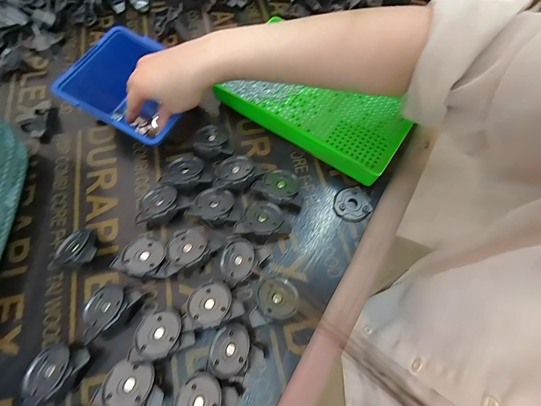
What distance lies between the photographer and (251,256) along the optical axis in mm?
268

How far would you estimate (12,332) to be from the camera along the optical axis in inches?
10.71

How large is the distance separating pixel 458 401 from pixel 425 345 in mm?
65

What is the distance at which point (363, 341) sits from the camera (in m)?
0.366

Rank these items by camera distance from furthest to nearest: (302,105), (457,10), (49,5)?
1. (49,5)
2. (302,105)
3. (457,10)

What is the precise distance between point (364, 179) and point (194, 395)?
0.271m

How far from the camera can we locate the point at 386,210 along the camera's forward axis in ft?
1.014

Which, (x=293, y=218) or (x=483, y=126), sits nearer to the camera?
(x=483, y=126)

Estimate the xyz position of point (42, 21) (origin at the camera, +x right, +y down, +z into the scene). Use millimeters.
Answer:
(-350, -279, 419)

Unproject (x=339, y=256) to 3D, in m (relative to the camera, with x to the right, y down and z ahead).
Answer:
(0.076, 0.059, 0.295)

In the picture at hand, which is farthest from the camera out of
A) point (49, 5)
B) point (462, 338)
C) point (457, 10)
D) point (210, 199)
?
point (49, 5)

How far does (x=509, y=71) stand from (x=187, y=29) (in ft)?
1.482

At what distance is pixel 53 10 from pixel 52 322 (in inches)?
18.10

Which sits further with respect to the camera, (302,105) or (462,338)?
(302,105)

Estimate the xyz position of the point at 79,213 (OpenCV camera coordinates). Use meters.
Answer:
(-0.225, 0.013, 0.322)

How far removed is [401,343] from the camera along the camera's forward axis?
1.026ft

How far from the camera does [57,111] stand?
0.375 meters

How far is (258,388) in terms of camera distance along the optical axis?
0.251 metres

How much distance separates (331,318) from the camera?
268mm

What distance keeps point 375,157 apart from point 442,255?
139 millimetres

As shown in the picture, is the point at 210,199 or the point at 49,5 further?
the point at 49,5

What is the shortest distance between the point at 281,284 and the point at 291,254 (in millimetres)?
36

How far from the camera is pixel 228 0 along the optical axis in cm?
44.7
